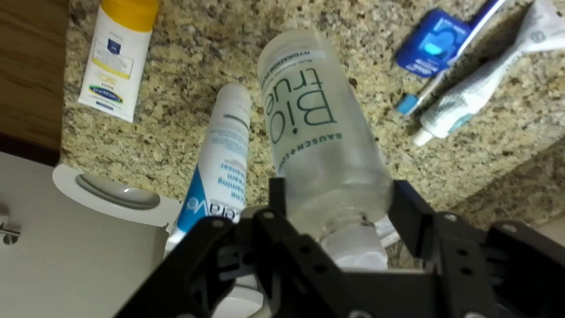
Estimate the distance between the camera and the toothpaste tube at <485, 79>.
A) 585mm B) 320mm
B

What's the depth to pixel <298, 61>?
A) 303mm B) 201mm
B

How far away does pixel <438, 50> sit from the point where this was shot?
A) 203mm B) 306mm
B

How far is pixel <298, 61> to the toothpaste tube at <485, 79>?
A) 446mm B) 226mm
B

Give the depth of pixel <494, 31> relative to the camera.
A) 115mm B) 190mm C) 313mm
C

